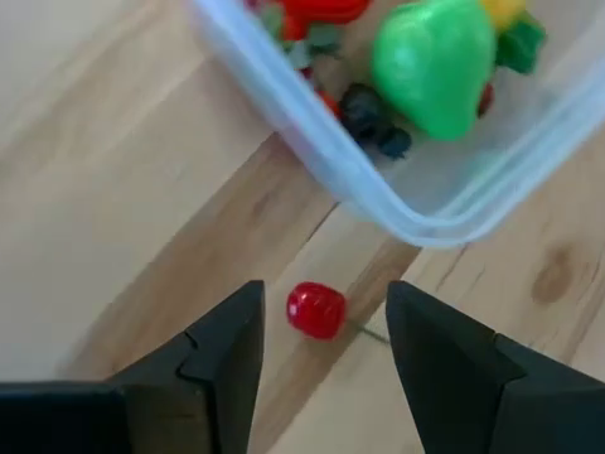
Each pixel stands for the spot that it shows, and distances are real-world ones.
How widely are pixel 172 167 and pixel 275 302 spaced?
2.86 inches

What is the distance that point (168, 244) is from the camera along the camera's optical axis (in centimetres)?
16.9

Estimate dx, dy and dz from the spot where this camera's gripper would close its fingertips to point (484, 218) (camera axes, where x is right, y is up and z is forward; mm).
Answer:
(47, 23, 16)

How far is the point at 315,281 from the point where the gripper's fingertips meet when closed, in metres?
0.07

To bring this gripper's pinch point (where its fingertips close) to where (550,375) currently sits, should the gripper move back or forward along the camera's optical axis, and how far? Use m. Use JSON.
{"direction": "back", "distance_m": 0.049}

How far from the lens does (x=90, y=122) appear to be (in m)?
0.17

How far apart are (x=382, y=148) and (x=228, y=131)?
0.07m

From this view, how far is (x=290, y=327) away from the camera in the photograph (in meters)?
0.18

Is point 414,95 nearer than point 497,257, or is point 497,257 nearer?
point 414,95

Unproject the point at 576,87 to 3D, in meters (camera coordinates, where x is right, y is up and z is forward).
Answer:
(0.158, 0.080, 0.236)

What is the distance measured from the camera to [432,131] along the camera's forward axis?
18.0cm

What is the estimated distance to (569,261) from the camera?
218 millimetres

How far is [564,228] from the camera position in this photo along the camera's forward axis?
22.0 cm

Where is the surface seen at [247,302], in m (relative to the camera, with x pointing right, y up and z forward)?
(-0.012, -0.016, 0.089)

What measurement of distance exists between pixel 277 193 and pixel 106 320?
0.288 feet

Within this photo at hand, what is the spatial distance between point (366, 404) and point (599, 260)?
0.505 ft

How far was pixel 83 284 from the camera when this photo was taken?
0.16 m

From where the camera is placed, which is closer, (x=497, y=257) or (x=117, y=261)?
(x=117, y=261)

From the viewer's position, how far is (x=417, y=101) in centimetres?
16.8

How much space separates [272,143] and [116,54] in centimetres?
7.7

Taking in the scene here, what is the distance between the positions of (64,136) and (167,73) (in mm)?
50

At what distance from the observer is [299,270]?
18.0cm

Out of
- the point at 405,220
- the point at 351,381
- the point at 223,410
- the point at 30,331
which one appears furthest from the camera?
the point at 351,381

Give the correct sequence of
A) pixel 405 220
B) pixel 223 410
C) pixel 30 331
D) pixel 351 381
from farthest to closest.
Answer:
pixel 351 381, pixel 30 331, pixel 405 220, pixel 223 410

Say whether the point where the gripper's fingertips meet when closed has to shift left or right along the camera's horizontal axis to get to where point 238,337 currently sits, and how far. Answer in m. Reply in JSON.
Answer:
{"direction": "left", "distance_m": 0.020}

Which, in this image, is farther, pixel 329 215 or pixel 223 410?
pixel 329 215

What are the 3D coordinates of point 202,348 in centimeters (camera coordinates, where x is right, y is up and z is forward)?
(-1.7, -2.0, 6.7)
